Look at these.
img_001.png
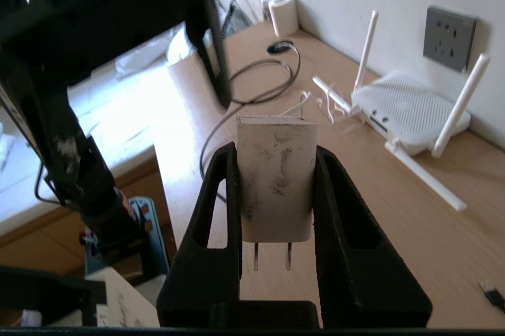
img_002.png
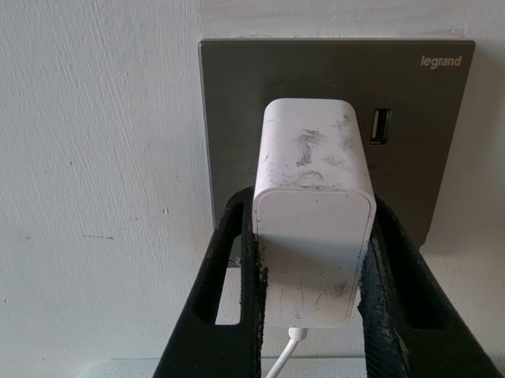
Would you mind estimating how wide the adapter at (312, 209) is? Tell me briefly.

Edge to edge, the adapter at (312, 209) spans 3.0 cm.

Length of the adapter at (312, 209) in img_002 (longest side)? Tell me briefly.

At full length, the adapter at (312, 209) in img_002 measures close to 7.1 cm.

